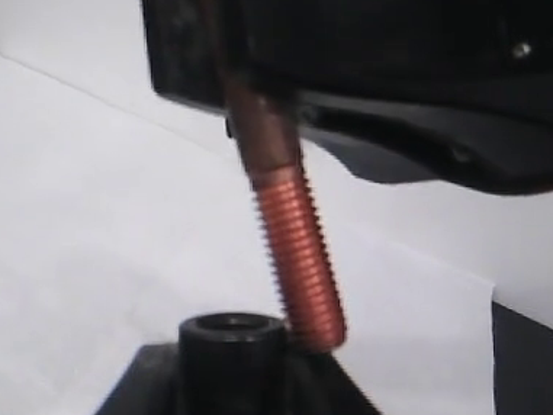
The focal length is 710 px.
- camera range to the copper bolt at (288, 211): 116 mm
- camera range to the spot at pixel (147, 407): 92 mm
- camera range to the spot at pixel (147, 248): 567 mm
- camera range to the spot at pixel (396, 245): 686 mm
